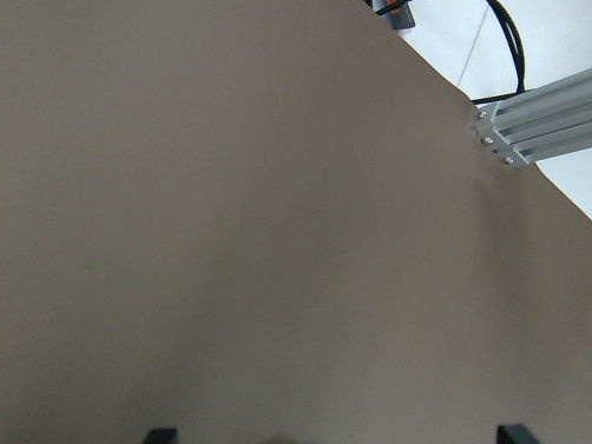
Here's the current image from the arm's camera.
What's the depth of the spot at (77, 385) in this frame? About 31.4 centimetres.
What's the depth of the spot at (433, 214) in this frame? About 48.8 centimetres.
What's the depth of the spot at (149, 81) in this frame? About 37.4 centimetres.
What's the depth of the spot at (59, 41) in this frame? About 34.8 centimetres.
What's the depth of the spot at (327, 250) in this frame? About 42.2 centimetres.
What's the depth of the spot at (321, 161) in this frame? About 43.5 centimetres.
